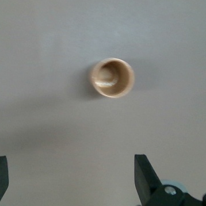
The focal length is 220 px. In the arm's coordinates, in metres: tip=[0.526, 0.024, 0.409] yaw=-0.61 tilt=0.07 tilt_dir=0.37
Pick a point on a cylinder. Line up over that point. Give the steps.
Cylinder: at (112, 77)
Spot straight below the gripper: (74, 92)
Offset right in the picture ~ 0.097 m
Offset up in the picture ~ 0.038 m
Picture right, in the arm's axes = (cos(yaw), sin(yaw)) = (cos(-0.61), sin(-0.61)) = (0.820, -0.573)
Picture up, in the arm's axes = (-sin(yaw), cos(yaw)) = (0.573, 0.820)
Move = offset right * picture right + offset up * picture up = 0.097 * (0.820, -0.573) + 0.038 * (0.573, 0.820) = (0.101, -0.024) m
Target = tip + move = (0.526, 0.024) + (0.101, -0.024) = (0.627, 0.000) m
Distance to move = sqrt(0.101**2 + (-0.024)**2) = 0.104 m
Lined up before the move (within 0.02 m)? 0.104 >= 0.02, so no
